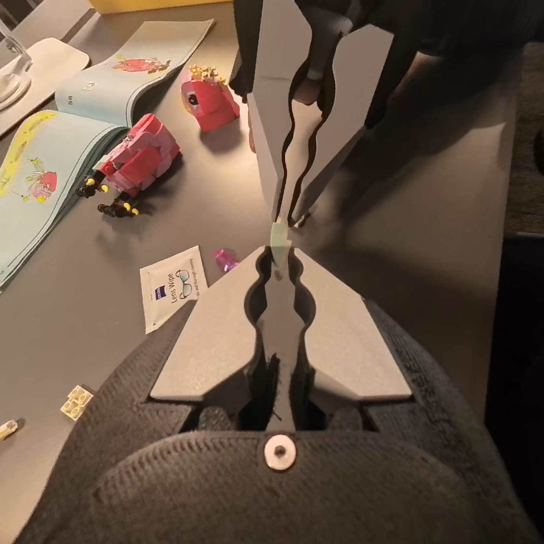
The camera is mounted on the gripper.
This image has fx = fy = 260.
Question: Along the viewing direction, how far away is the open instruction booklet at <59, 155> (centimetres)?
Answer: 27.2 cm

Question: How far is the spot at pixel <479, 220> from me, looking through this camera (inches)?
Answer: 6.4 in

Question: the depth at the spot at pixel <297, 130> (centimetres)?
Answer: 23.1 cm

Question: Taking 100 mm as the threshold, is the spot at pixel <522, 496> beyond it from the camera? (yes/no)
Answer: Yes

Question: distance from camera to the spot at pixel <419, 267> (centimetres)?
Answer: 16.0 cm

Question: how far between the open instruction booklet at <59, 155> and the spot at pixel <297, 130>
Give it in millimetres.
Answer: 240 mm

